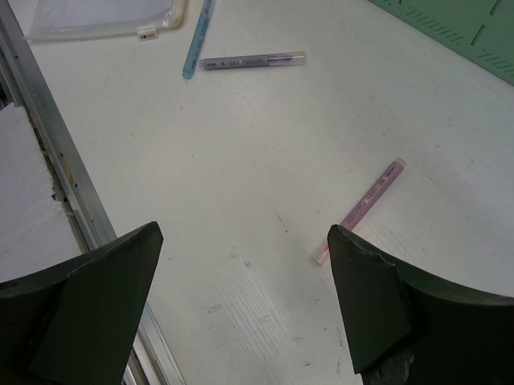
If this photo were turned upside down, would the blue pen @ (188,70) show up to the right or left of the pink marker @ (397,166)?
=> right
If the wrist rolled 180 degrees so the camera is upside down, would the blue pen @ (188,70) show up to the right or left of the pink marker @ (397,166)?
=> right
